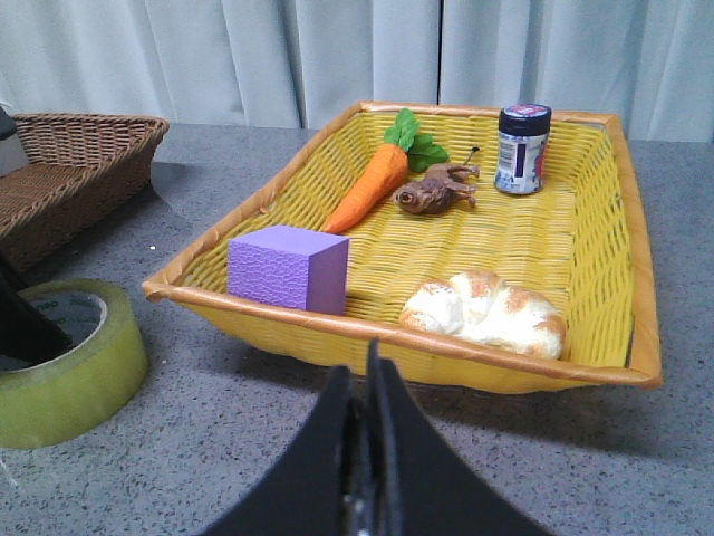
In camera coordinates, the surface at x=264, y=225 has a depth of 445 mm.
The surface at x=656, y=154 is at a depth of 645 mm.
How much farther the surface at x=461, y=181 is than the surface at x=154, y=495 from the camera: 247 mm.
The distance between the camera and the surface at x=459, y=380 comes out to 318 mm.
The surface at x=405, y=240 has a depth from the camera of 495 mm.
